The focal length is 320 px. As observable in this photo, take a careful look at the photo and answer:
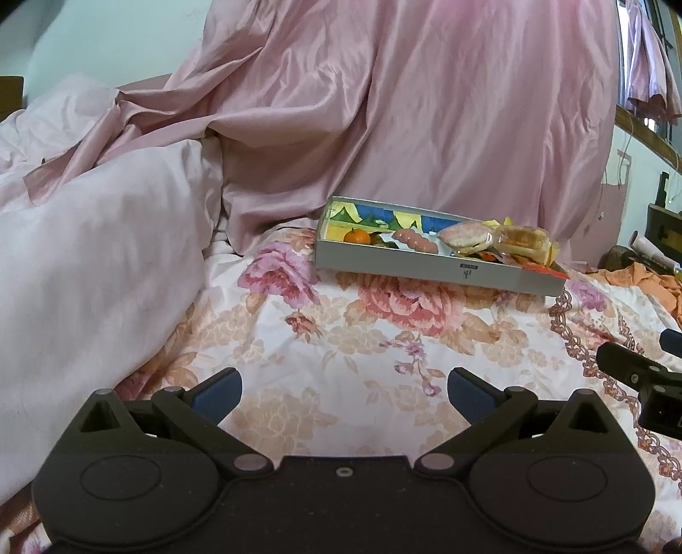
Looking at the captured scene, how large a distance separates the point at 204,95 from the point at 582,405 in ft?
1.99

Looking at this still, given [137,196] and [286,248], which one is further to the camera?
[286,248]

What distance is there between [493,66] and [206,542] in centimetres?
80.1

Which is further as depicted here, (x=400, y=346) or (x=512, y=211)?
(x=512, y=211)

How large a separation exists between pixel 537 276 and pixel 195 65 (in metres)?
0.63

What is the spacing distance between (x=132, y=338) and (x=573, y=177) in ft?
3.10

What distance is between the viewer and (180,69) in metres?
0.43

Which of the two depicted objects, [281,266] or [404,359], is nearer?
[404,359]

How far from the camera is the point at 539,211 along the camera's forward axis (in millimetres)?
746

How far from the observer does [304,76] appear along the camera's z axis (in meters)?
0.50

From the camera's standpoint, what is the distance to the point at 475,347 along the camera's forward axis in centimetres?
36.7

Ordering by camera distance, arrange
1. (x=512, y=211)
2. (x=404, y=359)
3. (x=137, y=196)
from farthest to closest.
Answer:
(x=512, y=211) > (x=404, y=359) > (x=137, y=196)

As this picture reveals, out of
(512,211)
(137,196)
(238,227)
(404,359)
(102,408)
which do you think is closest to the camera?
(102,408)

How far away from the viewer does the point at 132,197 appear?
21.6cm

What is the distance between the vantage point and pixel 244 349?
0.32 meters

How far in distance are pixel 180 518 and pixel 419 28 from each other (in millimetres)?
843

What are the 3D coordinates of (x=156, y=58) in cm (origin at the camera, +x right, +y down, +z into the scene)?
(-50.2, -62.7, 56.0)

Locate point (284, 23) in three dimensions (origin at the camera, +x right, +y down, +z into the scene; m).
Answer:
(-0.113, -0.505, 0.427)

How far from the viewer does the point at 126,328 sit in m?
0.19

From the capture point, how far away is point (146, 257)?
23.0cm

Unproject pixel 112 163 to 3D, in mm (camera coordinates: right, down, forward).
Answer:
(-221, -124, 224)

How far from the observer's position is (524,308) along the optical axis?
425 mm

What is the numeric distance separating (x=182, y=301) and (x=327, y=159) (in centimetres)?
36.1
